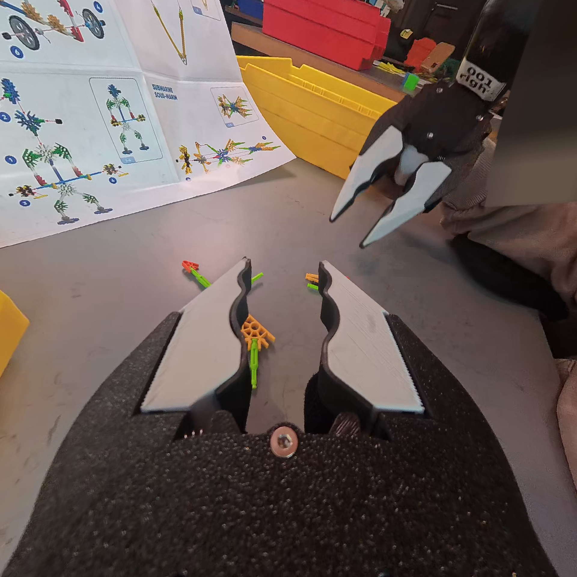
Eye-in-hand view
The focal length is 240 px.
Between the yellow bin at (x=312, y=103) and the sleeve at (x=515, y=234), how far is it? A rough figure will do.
36 centimetres

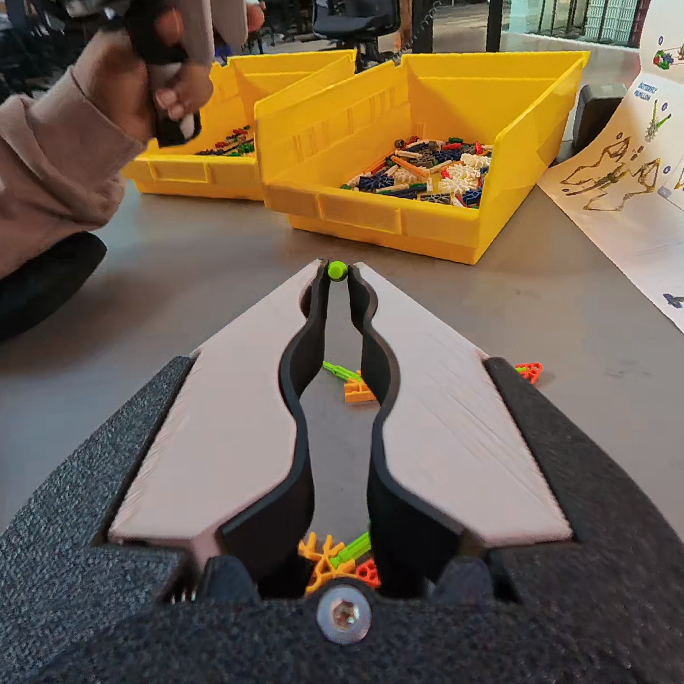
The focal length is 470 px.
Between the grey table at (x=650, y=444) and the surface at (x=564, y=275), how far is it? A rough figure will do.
15 centimetres

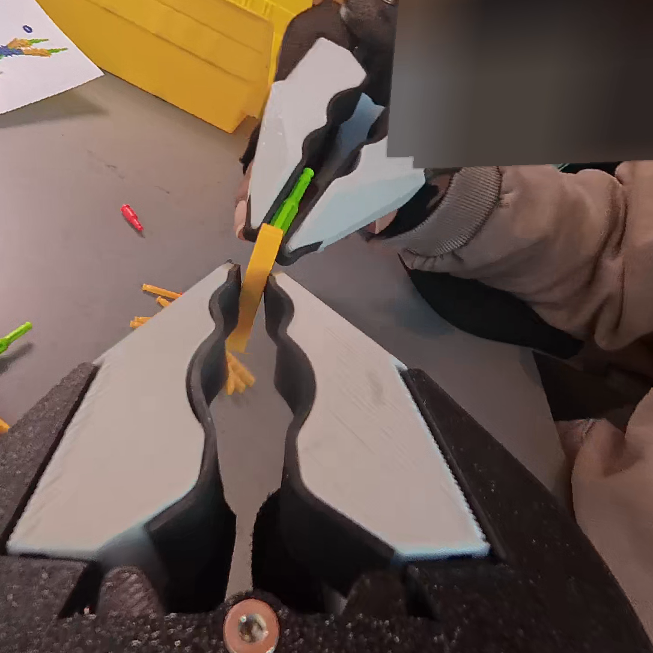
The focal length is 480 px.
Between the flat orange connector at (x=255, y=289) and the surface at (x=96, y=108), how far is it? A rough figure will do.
33 centimetres

